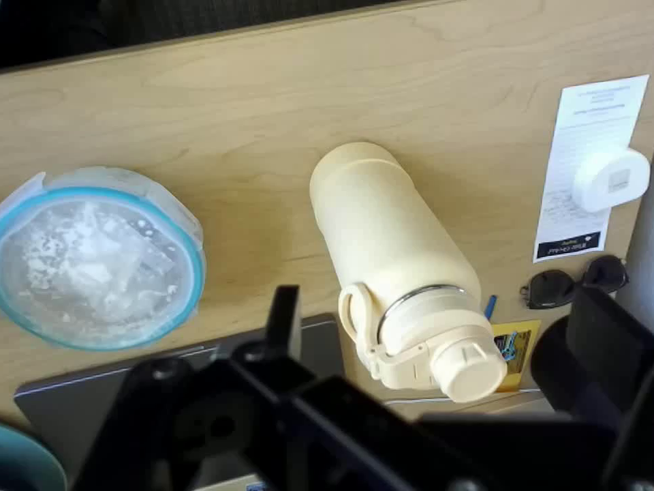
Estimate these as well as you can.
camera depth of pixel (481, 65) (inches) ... 18
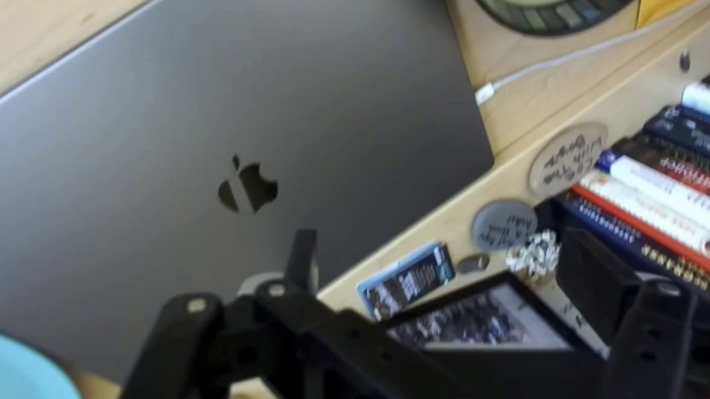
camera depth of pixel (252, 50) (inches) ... 10
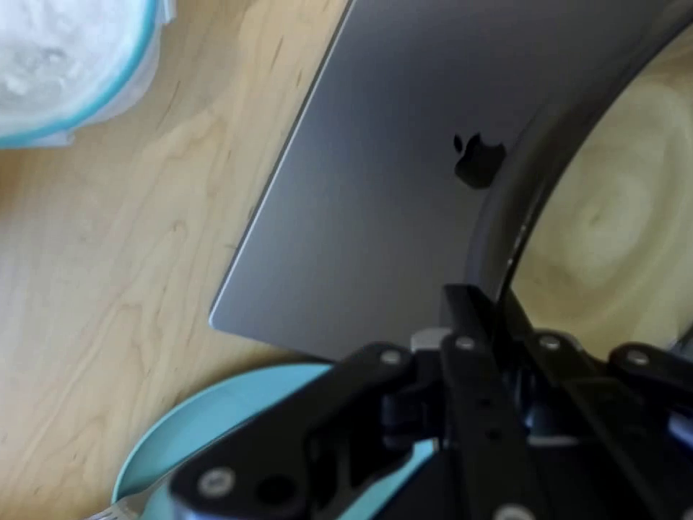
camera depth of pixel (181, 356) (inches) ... 15
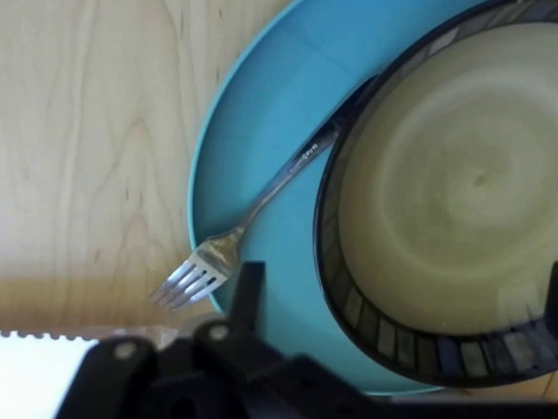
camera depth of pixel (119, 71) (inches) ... 9
